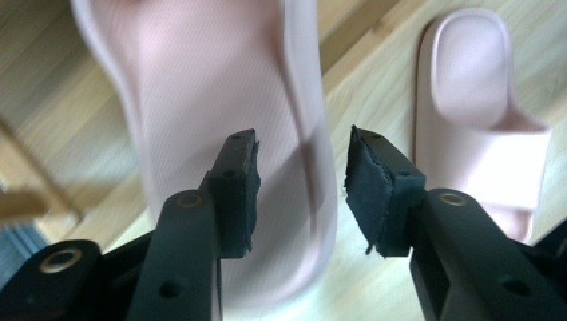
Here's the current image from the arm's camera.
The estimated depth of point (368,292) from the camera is 13.3 inches.
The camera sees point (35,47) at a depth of 13.7 inches.
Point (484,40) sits 11.6 inches from the camera.
